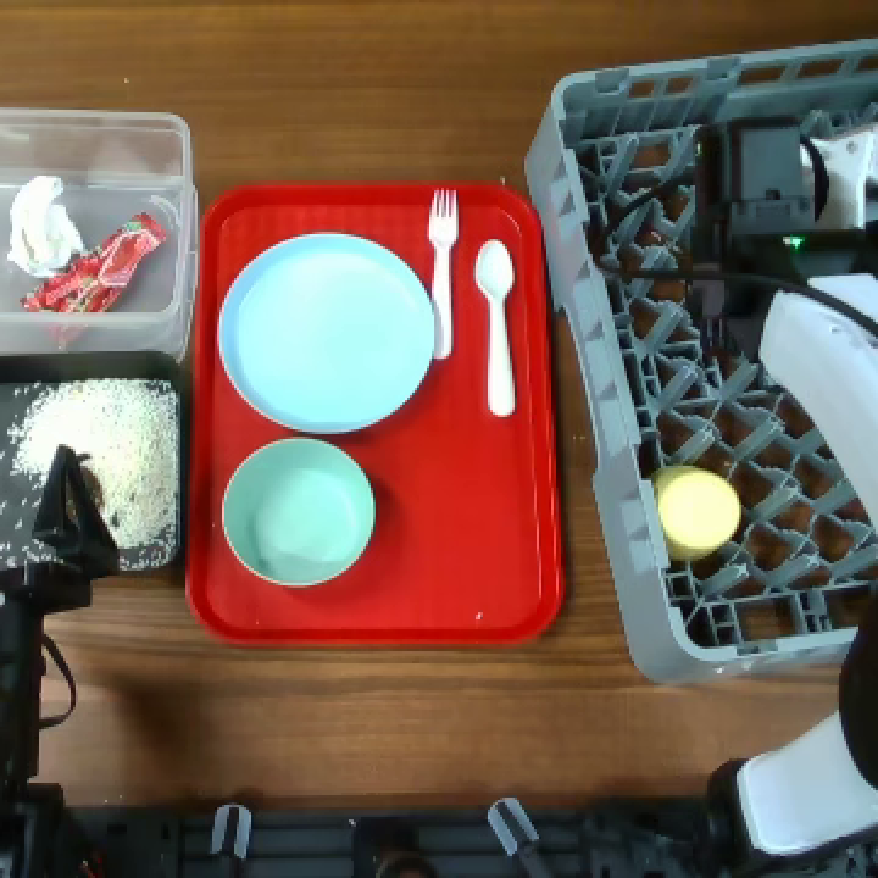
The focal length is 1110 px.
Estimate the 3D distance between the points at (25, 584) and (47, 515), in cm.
4.3
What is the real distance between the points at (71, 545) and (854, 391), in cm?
45.1
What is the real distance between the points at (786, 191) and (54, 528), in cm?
47.9
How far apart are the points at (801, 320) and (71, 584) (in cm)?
45.7
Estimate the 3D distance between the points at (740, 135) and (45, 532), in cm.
47.6
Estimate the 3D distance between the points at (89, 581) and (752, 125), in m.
0.50
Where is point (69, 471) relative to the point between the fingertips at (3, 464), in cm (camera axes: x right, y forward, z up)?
4.9, -1.8, -0.4
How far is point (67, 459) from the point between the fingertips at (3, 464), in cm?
5.3
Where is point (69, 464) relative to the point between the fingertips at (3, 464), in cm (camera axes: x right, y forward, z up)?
5.0, -2.1, 0.0
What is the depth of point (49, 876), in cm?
69.8
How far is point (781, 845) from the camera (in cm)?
64.9
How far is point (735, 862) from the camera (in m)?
0.70
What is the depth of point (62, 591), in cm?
69.2
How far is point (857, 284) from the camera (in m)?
0.58
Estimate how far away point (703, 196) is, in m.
0.69
